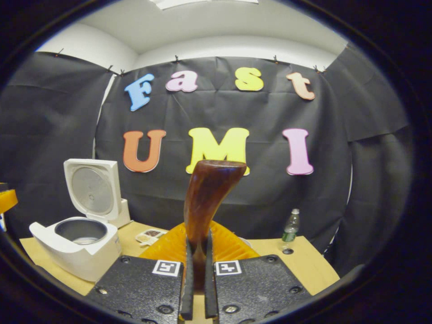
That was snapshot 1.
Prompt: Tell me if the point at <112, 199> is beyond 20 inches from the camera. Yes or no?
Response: no

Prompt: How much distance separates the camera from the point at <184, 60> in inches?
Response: roughly 32.8 inches

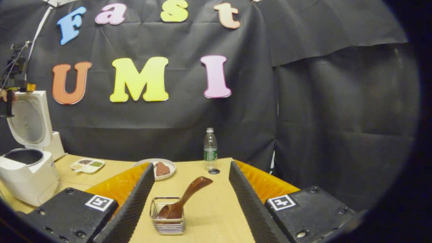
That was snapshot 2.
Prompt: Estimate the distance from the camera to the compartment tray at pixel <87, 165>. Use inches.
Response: roughly 20.4 inches

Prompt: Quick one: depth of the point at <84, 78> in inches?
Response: roughly 24.6 inches

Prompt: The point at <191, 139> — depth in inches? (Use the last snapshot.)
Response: roughly 34.9 inches

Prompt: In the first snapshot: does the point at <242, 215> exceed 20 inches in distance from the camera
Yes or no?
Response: yes

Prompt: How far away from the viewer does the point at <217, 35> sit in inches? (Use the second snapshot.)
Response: roughly 33.5 inches

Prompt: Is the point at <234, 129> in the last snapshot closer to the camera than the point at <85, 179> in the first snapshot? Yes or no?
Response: no

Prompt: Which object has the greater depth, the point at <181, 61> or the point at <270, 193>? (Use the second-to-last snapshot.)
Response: the point at <181, 61>

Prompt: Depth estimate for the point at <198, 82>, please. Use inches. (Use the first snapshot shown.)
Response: roughly 32.6 inches

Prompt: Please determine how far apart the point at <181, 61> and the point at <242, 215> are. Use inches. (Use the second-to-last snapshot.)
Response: roughly 50.1 inches

